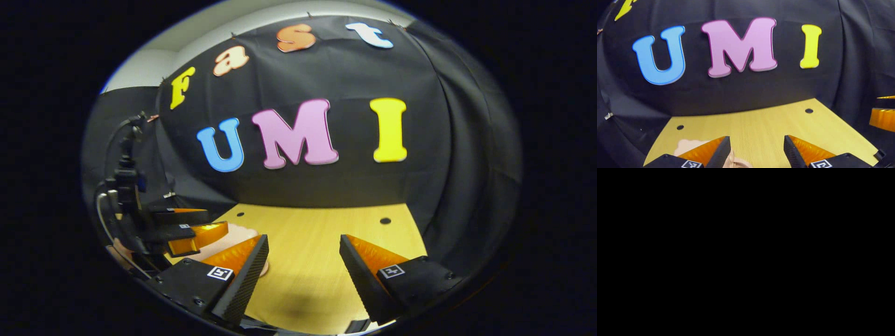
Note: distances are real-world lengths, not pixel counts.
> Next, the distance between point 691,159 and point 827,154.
They're about 11.6cm apart.
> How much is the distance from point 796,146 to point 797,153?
Somewhere around 1.3cm.
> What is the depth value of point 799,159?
It's about 6.9cm away.
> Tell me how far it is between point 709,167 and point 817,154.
My estimate is 9.0cm.
